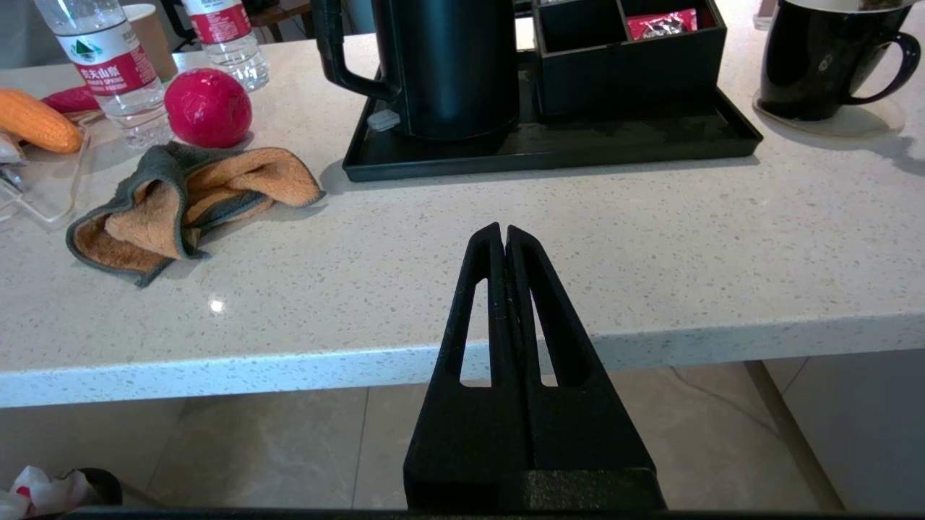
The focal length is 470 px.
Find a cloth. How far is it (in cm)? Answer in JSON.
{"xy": [139, 237], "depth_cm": 35.6}
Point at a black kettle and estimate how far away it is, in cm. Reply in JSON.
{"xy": [444, 84], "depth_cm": 42.1}
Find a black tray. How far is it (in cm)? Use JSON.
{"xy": [695, 127], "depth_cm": 43.9}
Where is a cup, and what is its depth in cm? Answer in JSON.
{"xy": [833, 35], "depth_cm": 37.3}
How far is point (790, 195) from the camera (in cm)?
36.4
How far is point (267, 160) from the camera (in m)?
0.390
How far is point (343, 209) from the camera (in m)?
0.405
